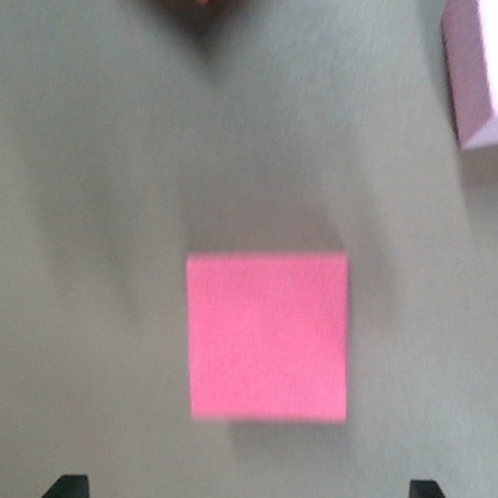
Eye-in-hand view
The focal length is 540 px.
<question>teleop here, will the red block fit between the pads at 8 centimetres open?</question>
<answer>Yes</answer>
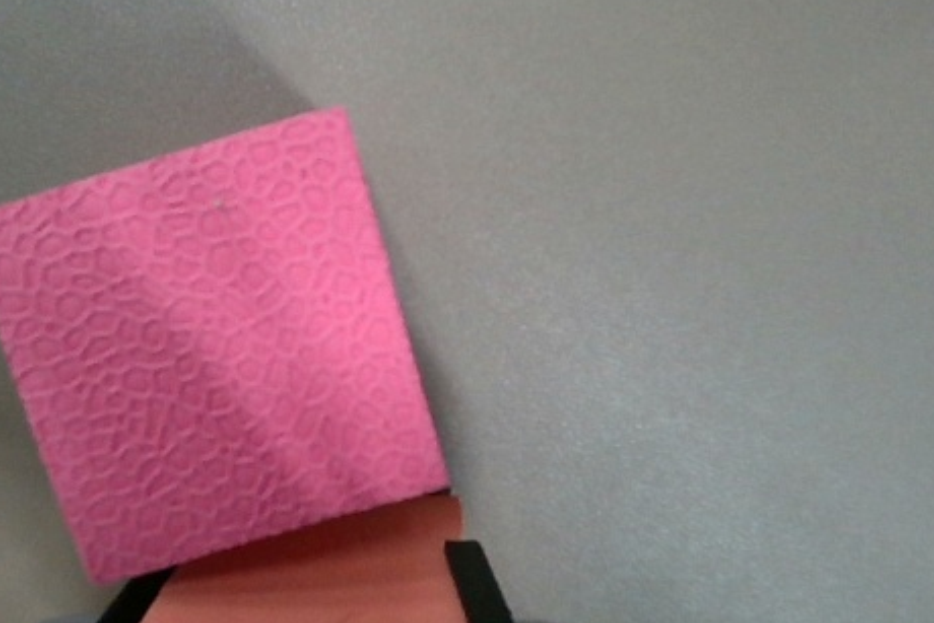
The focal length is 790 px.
<question>teleop here, will the darker pink block fit between the pads at 10 centimetres open?</question>
<answer>Yes</answer>
